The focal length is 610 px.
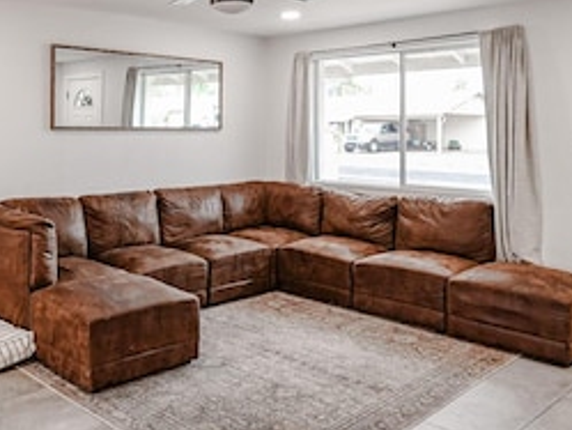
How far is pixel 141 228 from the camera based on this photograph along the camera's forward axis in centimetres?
507

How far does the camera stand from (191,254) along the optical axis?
5.00 m

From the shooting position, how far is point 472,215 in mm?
5196

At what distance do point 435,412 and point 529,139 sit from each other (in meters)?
2.39

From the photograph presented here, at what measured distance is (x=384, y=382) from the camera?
374 centimetres

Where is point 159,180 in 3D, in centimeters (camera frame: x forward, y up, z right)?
(559, 33, -121)

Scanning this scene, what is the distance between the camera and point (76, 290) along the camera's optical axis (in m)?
3.58

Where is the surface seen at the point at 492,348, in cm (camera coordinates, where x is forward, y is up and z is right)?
(442, -81, 125)

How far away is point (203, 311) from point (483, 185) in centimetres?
255

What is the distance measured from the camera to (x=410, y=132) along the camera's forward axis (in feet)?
19.3

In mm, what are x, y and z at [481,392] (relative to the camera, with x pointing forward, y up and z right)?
(3729, -914, 986)

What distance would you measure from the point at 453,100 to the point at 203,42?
7.61 feet

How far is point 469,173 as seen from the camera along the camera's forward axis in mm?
5605

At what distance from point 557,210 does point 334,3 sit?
2.21m

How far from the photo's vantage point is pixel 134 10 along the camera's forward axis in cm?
479

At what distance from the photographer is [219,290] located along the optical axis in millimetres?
5023

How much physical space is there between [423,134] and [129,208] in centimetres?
272

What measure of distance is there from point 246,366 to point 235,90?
3303 mm
